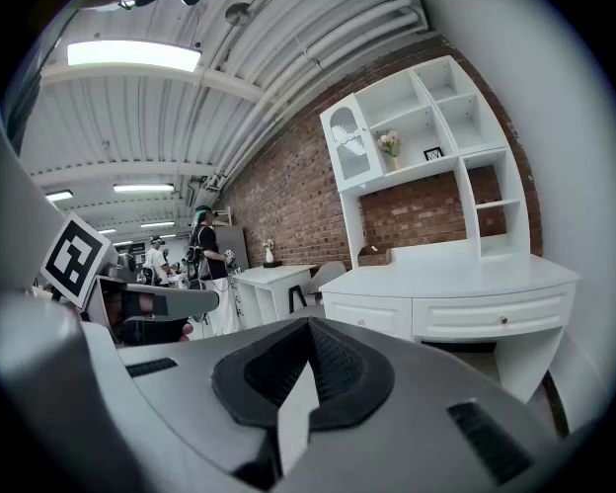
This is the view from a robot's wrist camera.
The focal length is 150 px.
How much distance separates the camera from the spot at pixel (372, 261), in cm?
~91cm.
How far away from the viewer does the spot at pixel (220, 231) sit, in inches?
~87in.
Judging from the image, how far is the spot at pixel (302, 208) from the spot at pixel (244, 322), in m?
~1.69m.
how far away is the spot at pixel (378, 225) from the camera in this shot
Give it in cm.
~109cm.
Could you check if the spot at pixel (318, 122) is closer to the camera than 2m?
Yes.
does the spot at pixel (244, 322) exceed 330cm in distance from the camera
No.
